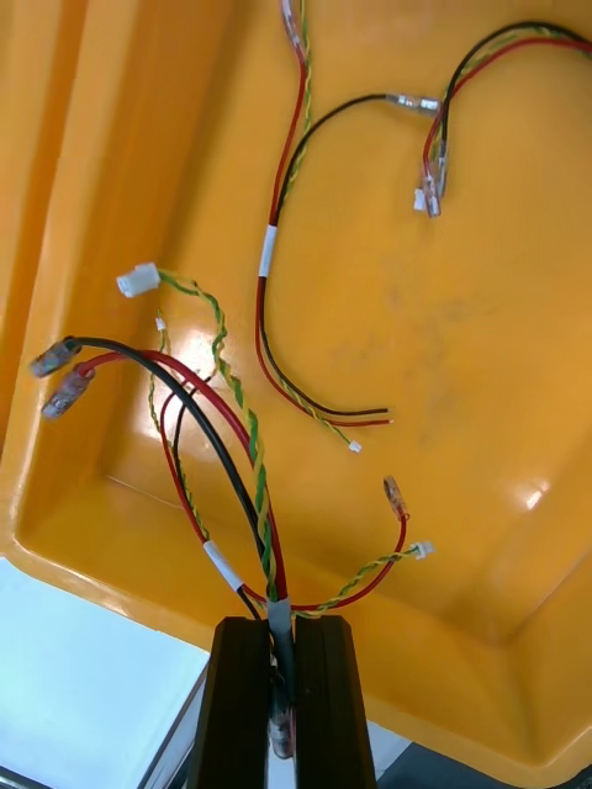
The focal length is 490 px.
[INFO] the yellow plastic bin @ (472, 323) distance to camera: 8.7 in
